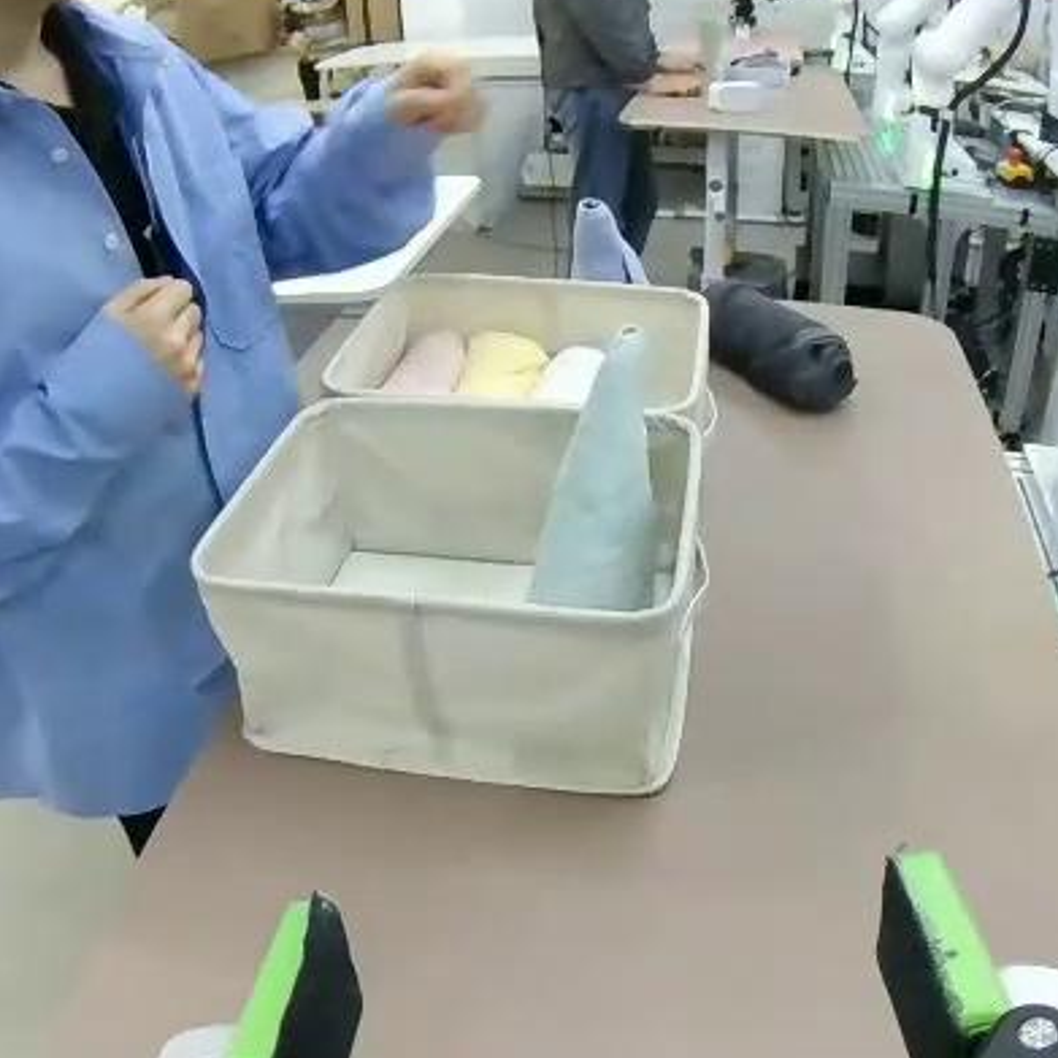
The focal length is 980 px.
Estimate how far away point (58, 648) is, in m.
0.690
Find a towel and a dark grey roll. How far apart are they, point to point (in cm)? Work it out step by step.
Towel: pixel (504, 363), depth ≈ 83.7 cm
Dark grey roll: pixel (788, 353), depth ≈ 89.0 cm
Difference across the image ≈ 27.3 cm
Depth difference = 89.0 - 83.7 = 5.3 cm
Straight-line distance = sqrt(difference across the image^2 + depth difference^2) = sqrt(27.3^2 + 5.3^2) = 27.8 cm
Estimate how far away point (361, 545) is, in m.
0.770
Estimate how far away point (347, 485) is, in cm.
73.5
